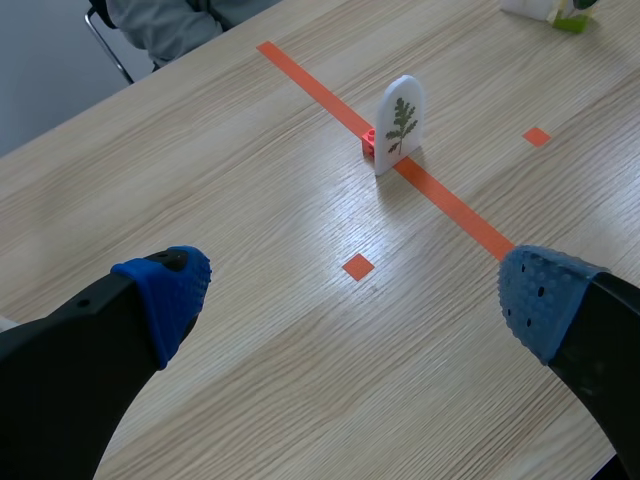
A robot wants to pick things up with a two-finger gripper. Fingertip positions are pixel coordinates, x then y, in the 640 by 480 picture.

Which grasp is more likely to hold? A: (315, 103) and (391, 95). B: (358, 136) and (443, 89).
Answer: B

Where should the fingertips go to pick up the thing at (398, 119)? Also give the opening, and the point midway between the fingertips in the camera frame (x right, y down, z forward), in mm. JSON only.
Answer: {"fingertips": [[365, 136], [433, 88]], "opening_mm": 76, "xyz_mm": [64, -114, 328]}

